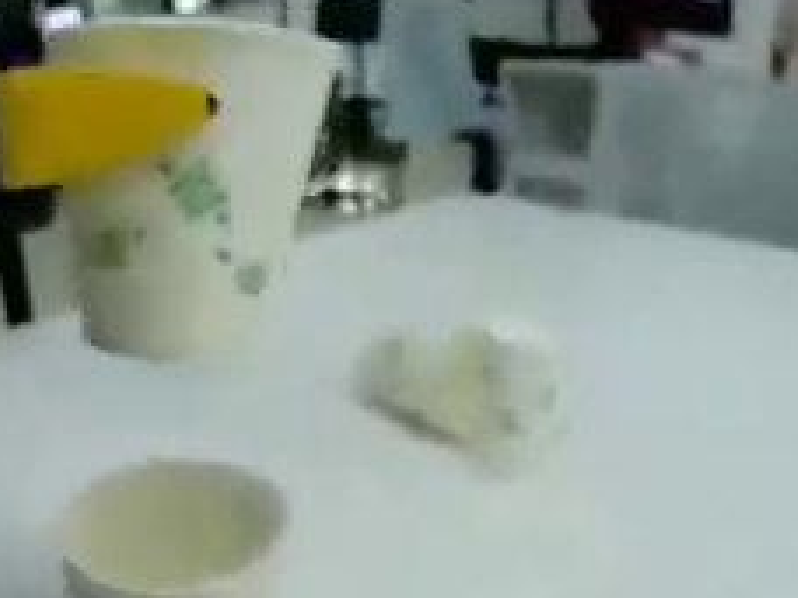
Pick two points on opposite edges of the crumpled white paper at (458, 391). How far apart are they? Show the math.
Real size ≈ 7.6 cm
Opposite edges: (458, 323), (458, 445)
Apparent size = 445 − 323 = 122 px
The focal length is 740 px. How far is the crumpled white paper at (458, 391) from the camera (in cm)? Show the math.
Distance = focal length × real size ÷ apparent size = 740 × 7.6 ÷ 122 = 46.1 cm
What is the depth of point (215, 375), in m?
0.576
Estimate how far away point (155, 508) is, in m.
0.245
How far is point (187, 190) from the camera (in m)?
0.169
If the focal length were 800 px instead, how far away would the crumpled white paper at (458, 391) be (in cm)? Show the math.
Distance = focal length × real size ÷ apparent size = 800 × 7.6 ÷ 122 = 49.8 cm
